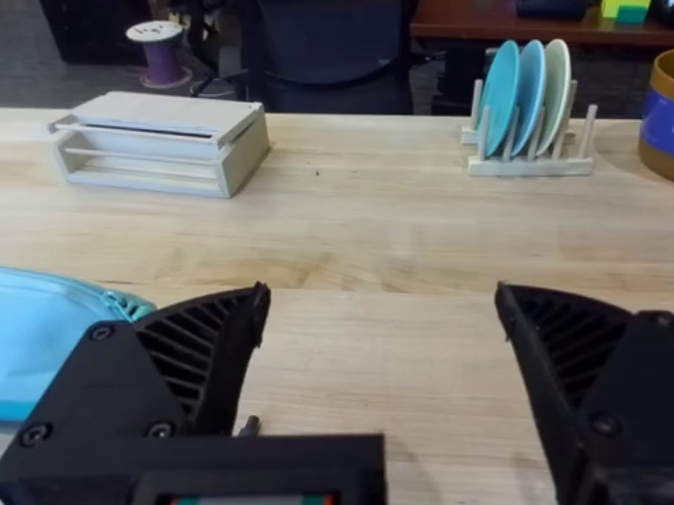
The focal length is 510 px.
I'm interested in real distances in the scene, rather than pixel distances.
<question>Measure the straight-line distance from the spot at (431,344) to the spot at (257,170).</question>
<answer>Approx. 11.5 inches</answer>
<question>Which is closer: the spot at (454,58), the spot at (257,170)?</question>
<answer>The spot at (257,170)</answer>
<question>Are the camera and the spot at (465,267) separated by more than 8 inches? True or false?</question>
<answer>True</answer>
